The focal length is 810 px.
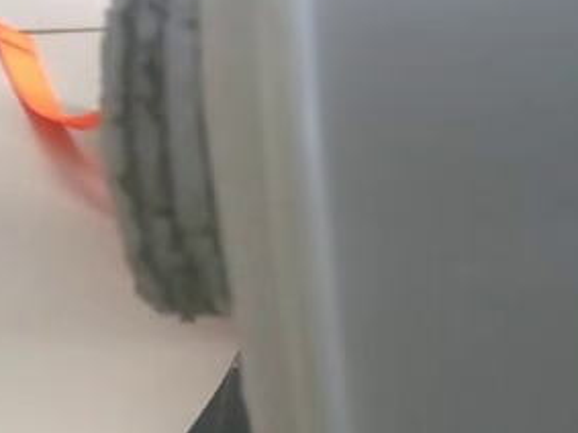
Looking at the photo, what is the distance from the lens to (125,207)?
0.060 m

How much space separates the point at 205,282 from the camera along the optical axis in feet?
0.195

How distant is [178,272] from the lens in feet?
0.196

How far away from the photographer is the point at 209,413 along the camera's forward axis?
0.069m
